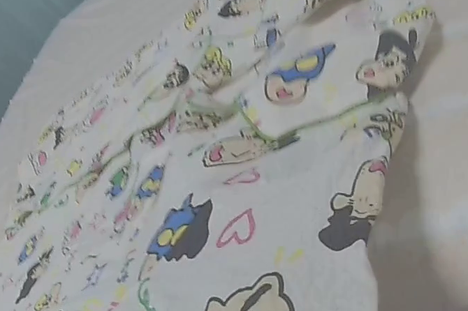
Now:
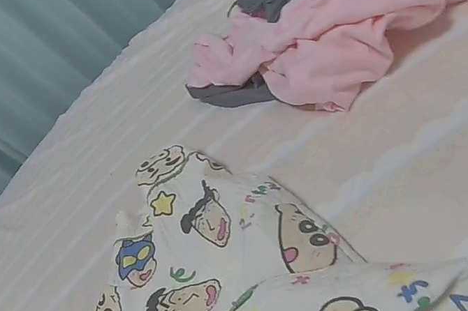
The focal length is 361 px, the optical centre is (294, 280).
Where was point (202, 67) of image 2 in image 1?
out of view
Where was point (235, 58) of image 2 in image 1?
out of view
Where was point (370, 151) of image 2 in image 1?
out of view
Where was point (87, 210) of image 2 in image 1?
out of view
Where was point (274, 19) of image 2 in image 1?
out of view
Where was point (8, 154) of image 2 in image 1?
out of view
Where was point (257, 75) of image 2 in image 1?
out of view
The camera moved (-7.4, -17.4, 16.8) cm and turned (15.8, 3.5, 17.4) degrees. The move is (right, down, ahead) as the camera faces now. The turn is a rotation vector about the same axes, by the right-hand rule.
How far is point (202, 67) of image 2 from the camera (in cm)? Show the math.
Match in image 1: out of view, so can't triangulate
Depth by eye ~ 34.1 cm
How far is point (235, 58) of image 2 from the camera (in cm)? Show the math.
Match in image 1: out of view, so can't triangulate
Depth by eye ~ 30.2 cm
